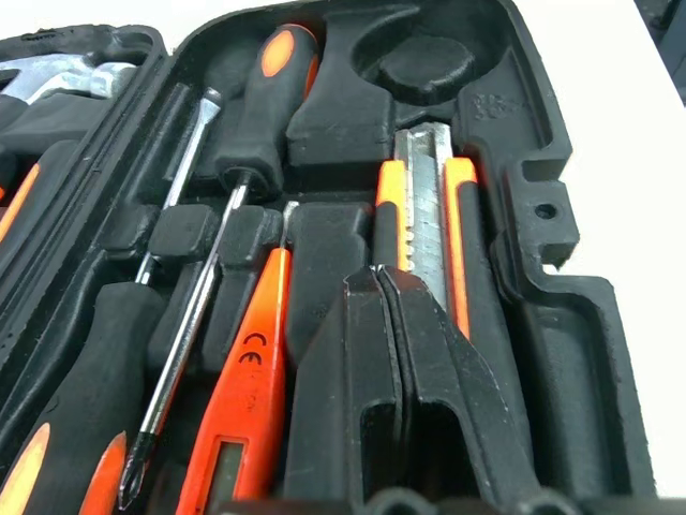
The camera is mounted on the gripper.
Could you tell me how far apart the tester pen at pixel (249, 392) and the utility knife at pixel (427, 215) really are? 66 millimeters
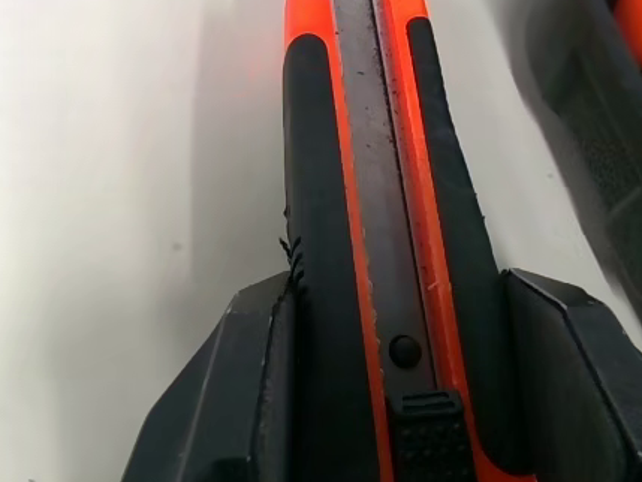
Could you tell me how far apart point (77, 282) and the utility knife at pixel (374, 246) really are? 53 millimeters
